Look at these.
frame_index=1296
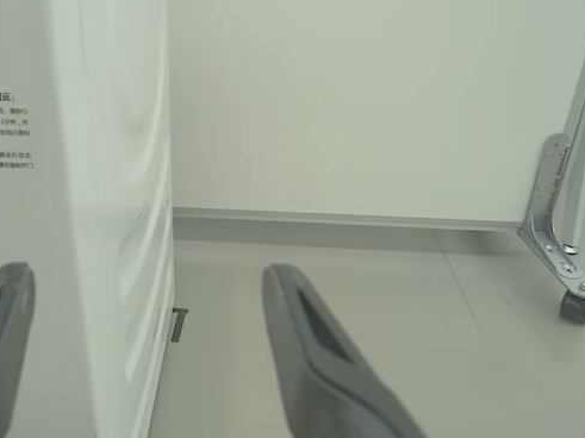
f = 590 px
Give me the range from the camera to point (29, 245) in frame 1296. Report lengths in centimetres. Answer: about 32.7 cm
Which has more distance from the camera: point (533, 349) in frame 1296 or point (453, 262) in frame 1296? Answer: point (453, 262) in frame 1296
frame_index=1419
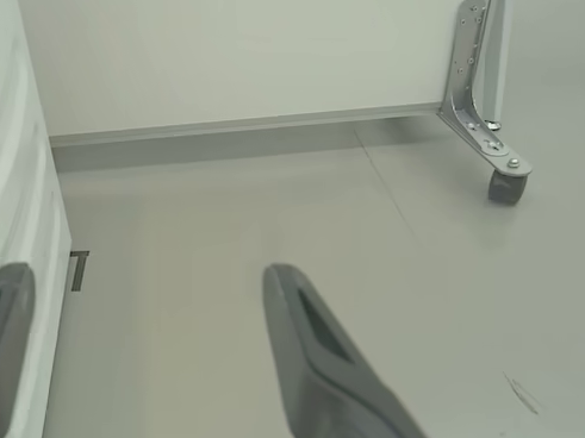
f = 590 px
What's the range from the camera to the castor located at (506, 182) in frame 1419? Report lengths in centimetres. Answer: about 87.1 cm
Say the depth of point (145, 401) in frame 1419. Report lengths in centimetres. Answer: about 56.2 cm
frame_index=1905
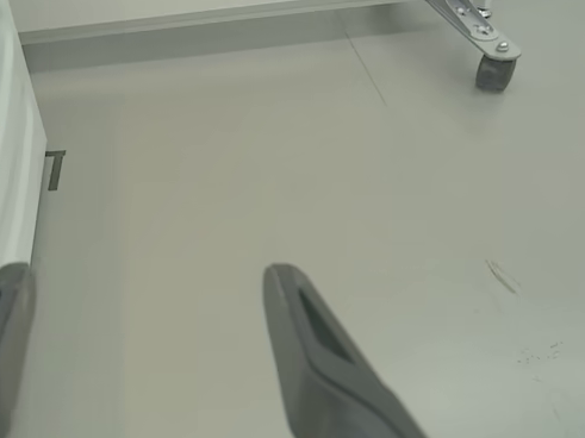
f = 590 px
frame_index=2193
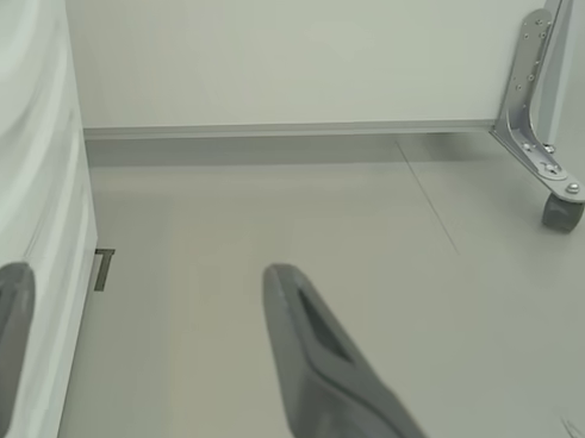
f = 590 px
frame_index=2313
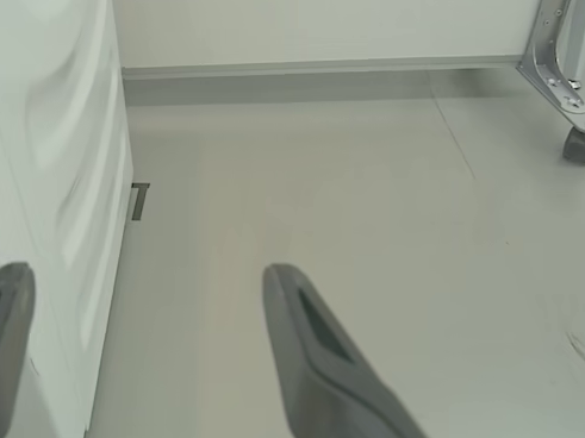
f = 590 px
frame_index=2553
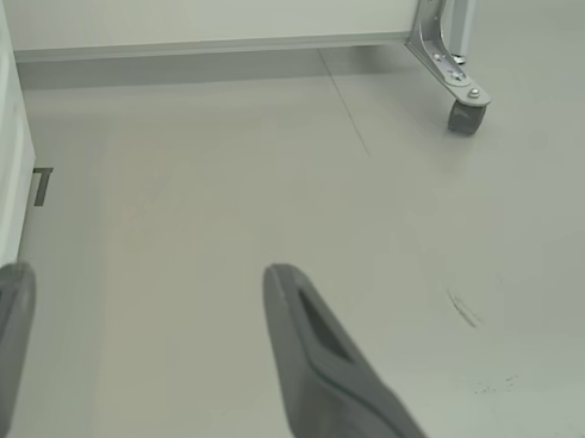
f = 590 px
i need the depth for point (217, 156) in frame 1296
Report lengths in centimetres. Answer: about 99.8 cm
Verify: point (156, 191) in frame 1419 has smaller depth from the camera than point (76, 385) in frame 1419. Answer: no
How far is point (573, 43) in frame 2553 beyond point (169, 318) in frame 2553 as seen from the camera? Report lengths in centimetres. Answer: about 62.6 cm
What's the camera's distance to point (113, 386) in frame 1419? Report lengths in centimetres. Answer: about 57.6 cm
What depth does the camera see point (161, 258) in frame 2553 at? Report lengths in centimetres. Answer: about 64.7 cm
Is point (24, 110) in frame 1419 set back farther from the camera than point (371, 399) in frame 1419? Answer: yes
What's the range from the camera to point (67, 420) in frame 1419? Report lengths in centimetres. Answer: about 53.2 cm
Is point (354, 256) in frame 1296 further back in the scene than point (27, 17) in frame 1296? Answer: yes
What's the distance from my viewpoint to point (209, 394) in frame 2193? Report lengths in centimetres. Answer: about 55.8 cm
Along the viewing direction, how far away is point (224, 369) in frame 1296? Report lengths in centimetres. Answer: about 79.2 cm
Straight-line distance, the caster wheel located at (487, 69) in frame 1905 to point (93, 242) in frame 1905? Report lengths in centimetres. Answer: about 54.9 cm
